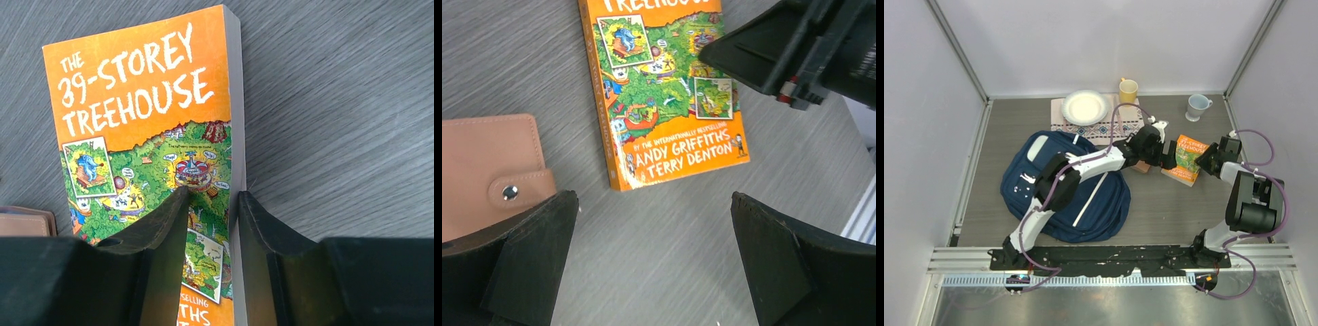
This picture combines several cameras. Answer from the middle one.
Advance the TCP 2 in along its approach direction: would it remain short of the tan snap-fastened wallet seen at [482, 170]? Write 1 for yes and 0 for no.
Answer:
0
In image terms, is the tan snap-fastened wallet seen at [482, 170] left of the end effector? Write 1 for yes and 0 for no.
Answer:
1
